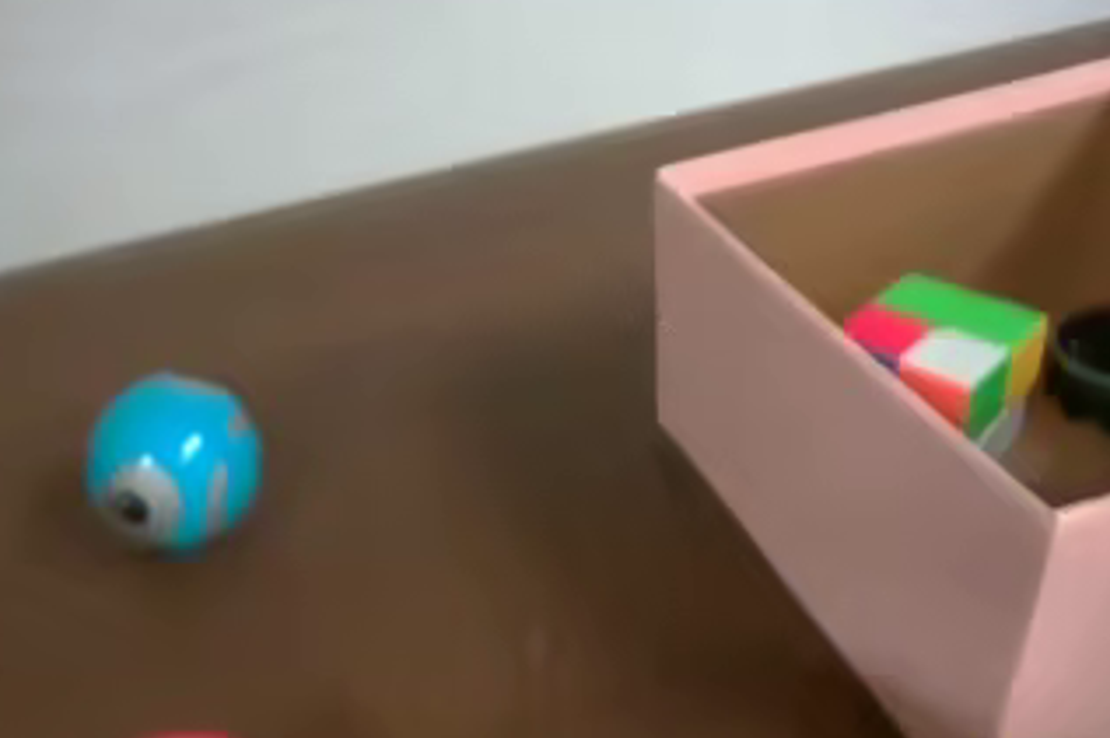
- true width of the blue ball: 0.057 metres
